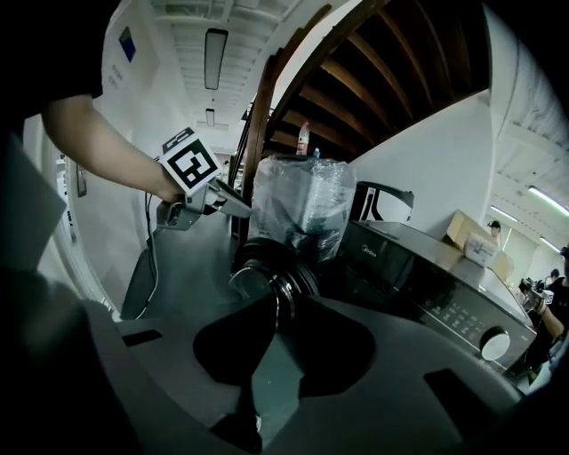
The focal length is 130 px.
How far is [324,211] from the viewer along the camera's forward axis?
27.81 inches

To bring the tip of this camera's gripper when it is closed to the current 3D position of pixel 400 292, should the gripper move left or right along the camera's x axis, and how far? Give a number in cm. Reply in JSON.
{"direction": "right", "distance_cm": 26.8}

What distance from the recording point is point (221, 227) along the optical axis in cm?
220.4

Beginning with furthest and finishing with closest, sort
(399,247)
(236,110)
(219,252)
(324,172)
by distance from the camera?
(236,110) → (219,252) → (324,172) → (399,247)

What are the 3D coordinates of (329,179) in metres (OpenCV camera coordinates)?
(0.219, -0.255, 0.657)

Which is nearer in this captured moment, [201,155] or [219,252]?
[201,155]

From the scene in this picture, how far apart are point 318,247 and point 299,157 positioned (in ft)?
1.717

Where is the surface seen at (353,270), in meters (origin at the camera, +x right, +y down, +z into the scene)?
(0.198, 0.127, 0.368)

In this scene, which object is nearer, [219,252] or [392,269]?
[392,269]

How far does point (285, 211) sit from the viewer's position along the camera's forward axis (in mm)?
740

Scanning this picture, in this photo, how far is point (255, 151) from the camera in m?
1.219

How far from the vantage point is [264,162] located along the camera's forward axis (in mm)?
848

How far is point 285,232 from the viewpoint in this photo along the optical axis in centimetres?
76.1

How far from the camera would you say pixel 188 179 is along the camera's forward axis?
0.153m

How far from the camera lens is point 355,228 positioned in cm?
37.6

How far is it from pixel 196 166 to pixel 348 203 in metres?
0.827

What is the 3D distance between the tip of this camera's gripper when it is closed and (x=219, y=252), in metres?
1.595

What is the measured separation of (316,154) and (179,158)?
95.1cm

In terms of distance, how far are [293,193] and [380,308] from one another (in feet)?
1.999

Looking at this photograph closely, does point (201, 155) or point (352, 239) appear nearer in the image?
point (201, 155)

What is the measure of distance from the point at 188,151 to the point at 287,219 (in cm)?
62.3

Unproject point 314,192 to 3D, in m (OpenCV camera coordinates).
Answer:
(0.137, -0.182, 0.660)

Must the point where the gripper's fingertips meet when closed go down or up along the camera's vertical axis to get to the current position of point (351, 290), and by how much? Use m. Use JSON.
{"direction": "down", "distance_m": 0.137}

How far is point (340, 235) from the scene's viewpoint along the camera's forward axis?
0.889m

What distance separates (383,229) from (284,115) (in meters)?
1.206

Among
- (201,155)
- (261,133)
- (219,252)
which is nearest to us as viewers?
(201,155)

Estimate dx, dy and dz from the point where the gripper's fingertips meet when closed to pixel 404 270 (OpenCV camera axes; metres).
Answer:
(0.270, 0.043, 0.132)
